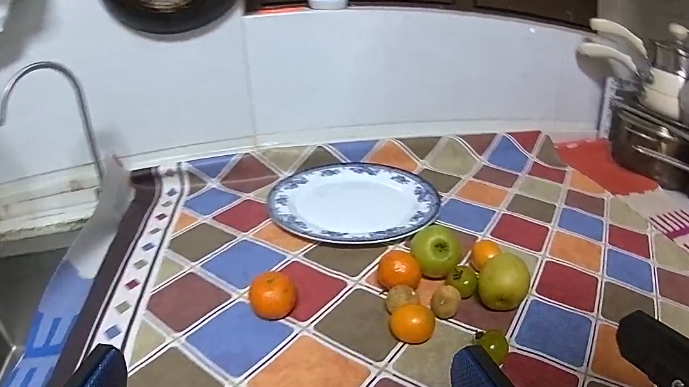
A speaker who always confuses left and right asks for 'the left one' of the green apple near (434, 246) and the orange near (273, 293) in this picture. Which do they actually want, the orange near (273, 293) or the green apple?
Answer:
The green apple
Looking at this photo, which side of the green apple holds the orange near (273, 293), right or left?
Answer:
Left
